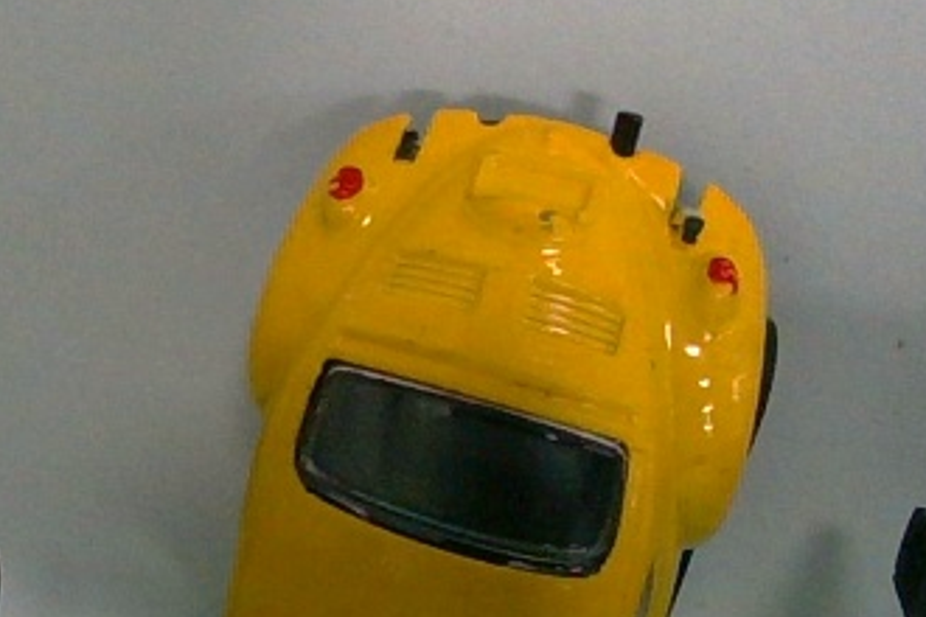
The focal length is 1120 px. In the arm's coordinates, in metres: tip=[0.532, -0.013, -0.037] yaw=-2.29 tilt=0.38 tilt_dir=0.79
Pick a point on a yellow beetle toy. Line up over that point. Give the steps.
Yellow beetle toy: at (484, 525)
Spot straight below the gripper: (425, 521)
Offset right in the image ~ 0.007 m
Offset up in the image ~ 0.010 m
Image right, in the arm's axes = (cos(yaw), sin(yaw)) = (cos(-2.29), sin(-2.29)) = (-0.659, -0.752)
Image up, in the arm's axes = (-sin(yaw), cos(yaw)) = (0.752, -0.659)
Move = offset right * image right + offset up * image up = 0.007 * (-0.659, -0.752) + 0.010 * (0.752, -0.659) = (0.003, -0.012) m
Goal = tip + move = (0.532, -0.013) + (0.003, -0.012) = (0.535, -0.025) m
Distance to move = sqrt(0.003**2 + (-0.012)**2) = 0.012 m
Already lined up (within 0.02 m)? 0.012 < 0.02, so yes
